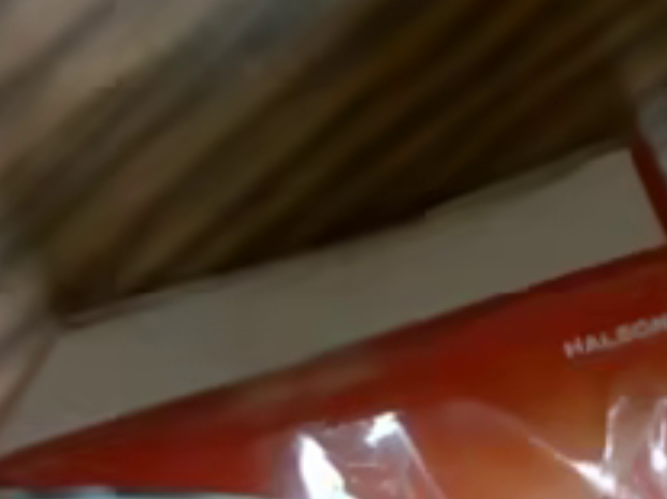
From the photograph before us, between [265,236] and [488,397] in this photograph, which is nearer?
[488,397]

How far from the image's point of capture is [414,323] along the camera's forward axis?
0.094m

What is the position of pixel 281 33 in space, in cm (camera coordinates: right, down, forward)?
(-0.5, -2.2, 10.8)

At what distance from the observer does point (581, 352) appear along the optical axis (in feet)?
0.289

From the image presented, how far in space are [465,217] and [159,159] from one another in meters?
0.033

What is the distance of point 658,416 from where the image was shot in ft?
0.293

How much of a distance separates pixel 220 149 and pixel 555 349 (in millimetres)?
45

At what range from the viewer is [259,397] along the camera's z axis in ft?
0.317

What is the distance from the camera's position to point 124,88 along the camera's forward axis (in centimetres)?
11.3

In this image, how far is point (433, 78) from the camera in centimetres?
10.8

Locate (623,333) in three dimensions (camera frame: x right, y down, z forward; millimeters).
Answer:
(25, 7, 87)

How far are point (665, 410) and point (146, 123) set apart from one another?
61 mm

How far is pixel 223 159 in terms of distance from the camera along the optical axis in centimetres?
11.5

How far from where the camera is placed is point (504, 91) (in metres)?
0.108

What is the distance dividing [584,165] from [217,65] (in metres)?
0.039

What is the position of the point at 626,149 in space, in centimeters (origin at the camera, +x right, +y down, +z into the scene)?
(3.1, -1.1, 10.7)

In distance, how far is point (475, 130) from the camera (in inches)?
4.34

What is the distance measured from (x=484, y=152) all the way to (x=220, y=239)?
3.1 cm

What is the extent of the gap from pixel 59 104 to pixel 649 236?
6.2cm

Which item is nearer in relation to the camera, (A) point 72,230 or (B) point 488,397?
(B) point 488,397
